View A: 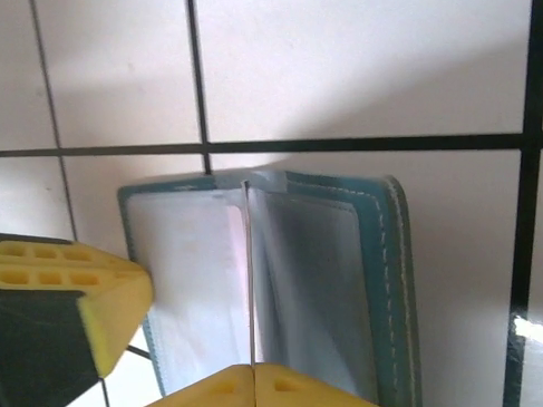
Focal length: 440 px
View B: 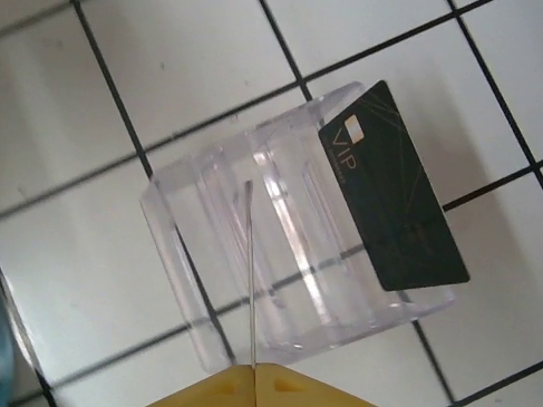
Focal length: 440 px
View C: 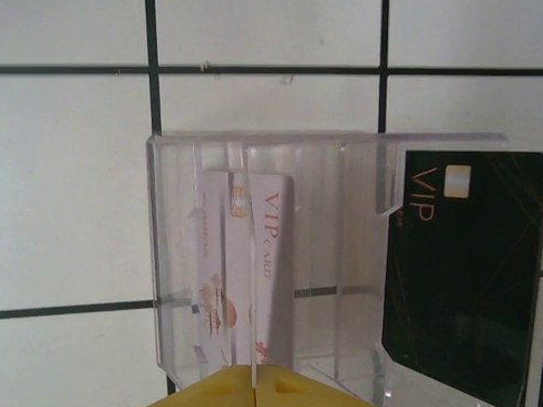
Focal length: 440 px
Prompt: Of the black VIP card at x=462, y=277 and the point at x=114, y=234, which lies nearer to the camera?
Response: The black VIP card at x=462, y=277

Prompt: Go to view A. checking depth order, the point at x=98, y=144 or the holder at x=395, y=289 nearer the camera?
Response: The holder at x=395, y=289

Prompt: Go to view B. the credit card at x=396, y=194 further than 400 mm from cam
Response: Nope

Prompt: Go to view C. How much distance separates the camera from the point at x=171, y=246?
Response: 188 mm

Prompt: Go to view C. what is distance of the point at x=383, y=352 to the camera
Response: 206 mm

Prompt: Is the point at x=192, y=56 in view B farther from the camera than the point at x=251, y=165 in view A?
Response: Yep

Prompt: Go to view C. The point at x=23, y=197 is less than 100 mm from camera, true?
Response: Nope

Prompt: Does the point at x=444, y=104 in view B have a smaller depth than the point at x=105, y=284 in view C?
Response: Nope

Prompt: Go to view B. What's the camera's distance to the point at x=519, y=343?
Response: 245 mm

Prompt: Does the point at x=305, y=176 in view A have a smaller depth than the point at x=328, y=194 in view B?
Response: Yep

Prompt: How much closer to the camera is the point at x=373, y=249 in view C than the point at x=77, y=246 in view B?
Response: 41 mm

